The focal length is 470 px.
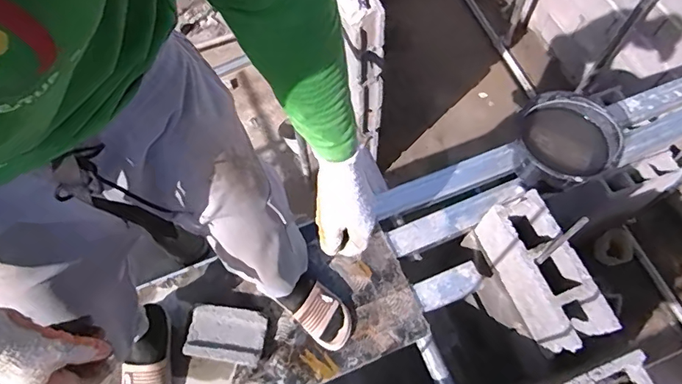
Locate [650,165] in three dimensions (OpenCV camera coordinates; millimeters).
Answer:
(1369, -115, 2071)

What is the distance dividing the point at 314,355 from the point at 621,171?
1.636 meters

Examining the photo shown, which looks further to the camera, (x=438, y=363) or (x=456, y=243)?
(x=456, y=243)

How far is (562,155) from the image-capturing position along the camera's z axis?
1248 millimetres

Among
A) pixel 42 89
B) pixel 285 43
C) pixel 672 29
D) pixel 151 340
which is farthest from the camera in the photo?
pixel 672 29

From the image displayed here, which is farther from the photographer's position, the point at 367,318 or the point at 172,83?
the point at 367,318

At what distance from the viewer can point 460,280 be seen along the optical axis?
121.4cm

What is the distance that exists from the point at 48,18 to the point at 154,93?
25.8 cm

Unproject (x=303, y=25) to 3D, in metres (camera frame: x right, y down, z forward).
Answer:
(-0.028, -0.128, 0.359)

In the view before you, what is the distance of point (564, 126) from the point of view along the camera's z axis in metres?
1.281

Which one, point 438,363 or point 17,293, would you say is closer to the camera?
point 17,293

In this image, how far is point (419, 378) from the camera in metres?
2.367

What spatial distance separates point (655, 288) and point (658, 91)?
1.462 m

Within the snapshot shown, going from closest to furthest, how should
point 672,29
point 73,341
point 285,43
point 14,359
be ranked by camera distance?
point 285,43, point 14,359, point 73,341, point 672,29

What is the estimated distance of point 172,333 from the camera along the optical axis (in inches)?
46.05

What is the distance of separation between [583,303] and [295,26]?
98.7 cm

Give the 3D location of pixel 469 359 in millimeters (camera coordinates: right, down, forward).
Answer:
(521, 676, 1893)

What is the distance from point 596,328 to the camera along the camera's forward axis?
1.081 metres

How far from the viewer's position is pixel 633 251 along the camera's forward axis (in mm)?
2530

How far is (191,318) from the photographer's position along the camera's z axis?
1.160 meters

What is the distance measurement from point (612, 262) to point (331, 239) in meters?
2.499

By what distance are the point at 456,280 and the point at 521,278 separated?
0.560 ft

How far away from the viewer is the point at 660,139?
135.1 cm
